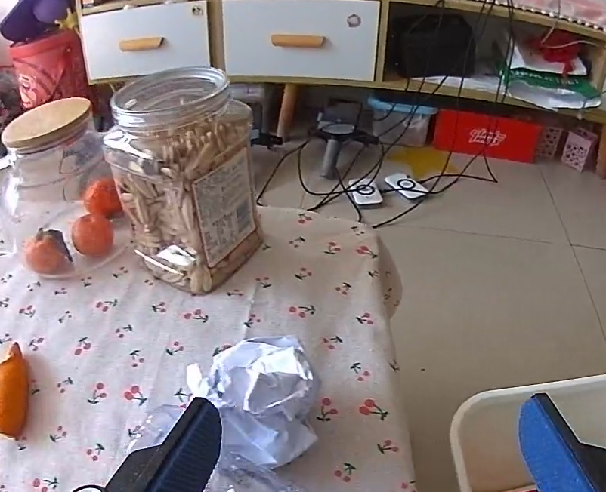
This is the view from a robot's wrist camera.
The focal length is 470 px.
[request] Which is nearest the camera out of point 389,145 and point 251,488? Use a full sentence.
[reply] Measured from the camera, the closer of point 389,145 and point 251,488 is point 251,488.
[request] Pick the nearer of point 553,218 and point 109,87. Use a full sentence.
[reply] Of the two, point 553,218 and point 109,87, the one nearest the camera is point 553,218.
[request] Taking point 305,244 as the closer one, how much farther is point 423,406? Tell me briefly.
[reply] Depth-wise, point 423,406 exceeds point 305,244 by 21.9 centimetres.
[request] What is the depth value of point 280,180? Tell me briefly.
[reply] The camera's distance to point 280,180 comes out to 105.6 centimetres.
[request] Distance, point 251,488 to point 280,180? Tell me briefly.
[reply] The distance from point 251,488 to point 280,180 is 90.4 centimetres.
